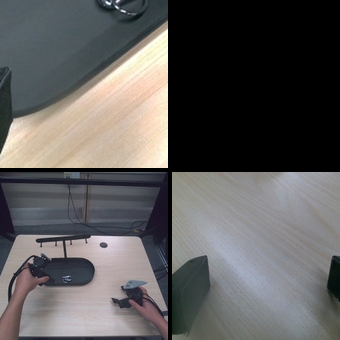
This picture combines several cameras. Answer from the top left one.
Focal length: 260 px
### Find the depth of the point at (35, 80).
0.172 m.

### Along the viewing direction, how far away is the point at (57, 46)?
0.175 m.

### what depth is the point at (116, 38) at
0.181 m.

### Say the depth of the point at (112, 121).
0.179 m.

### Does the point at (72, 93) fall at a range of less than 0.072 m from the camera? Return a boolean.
False

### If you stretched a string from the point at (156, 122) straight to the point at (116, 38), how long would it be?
0.064 m.

